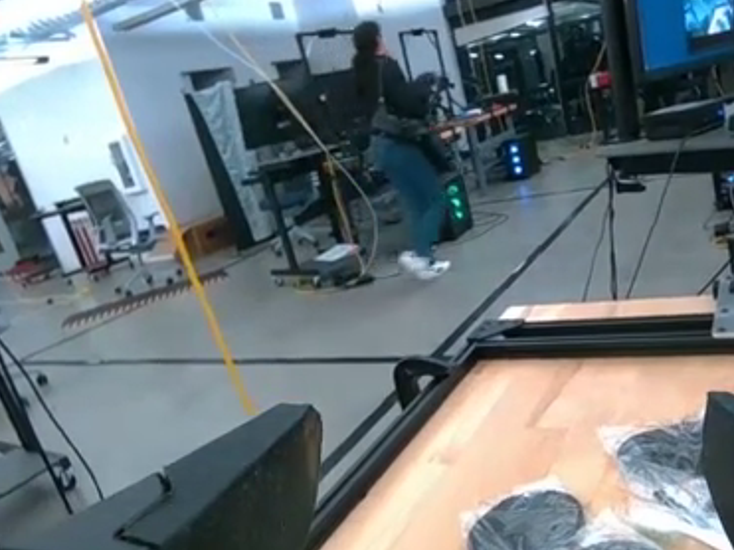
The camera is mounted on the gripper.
Need the left-right offset of the bagged dark disc at (x=531, y=525) wrt the fingertips. 4.9 centimetres right
How much more must the gripper move forward for its fingers to be level with the bagged dark disc at (x=531, y=525)? around 29.8 centimetres
